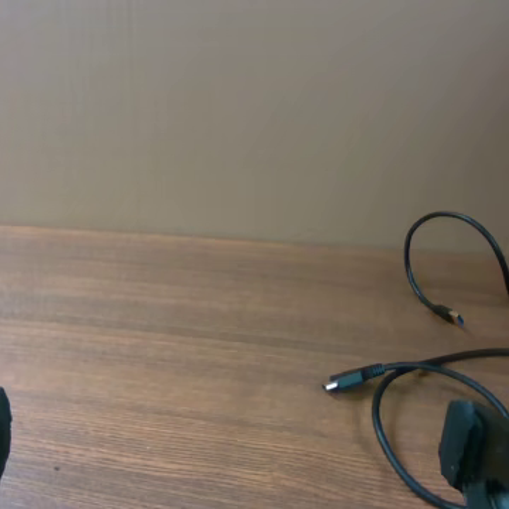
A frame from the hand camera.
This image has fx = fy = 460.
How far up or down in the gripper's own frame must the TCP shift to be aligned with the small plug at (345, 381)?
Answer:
Down: 0.177 meters.
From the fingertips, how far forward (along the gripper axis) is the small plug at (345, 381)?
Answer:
~0.224 meters.
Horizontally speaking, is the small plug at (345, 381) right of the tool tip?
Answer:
Yes.
